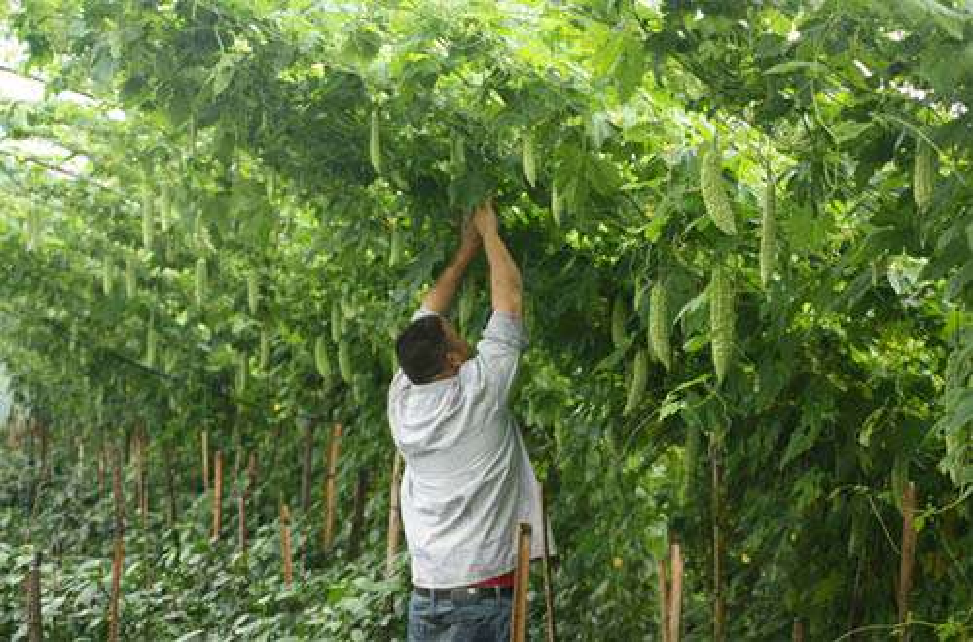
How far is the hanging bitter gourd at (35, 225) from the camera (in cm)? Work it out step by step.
Endpoints: (34, 206), (34, 249)
Actual size ~ 24.4 cm
Size in pixels = 249 - 206 = 43 px
Focal length ~ 1350 px
Depth = focal length * actual size / size in pixels = 1350 * 24.4 / 43 = 766.0 cm
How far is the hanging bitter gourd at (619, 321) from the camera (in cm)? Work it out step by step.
Endpoints: (617, 295), (618, 348)
Actual size ~ 18.4 cm
Size in pixels = sqrt((618 - 617)**2 + (348 - 295)**2) = 53 px
Depth = focal length * actual size / size in pixels = 1350 * 18.4 / 53 = 468.7 cm
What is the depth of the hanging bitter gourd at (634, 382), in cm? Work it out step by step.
Endpoints: (642, 349), (629, 415)
Actual size ~ 22.8 cm
Size in pixels = sqrt((642 - 629)**2 + (415 - 349)**2) = 67 px
Depth = focal length * actual size / size in pixels = 1350 * 22.8 / 67 = 459.4 cm
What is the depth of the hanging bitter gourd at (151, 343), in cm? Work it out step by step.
Endpoints: (152, 320), (150, 366)
Actual size ~ 31.5 cm
Size in pixels = sqrt((152 - 150)**2 + (366 - 320)**2) = 46 px
Depth = focal length * actual size / size in pixels = 1350 * 31.5 / 46 = 924.5 cm
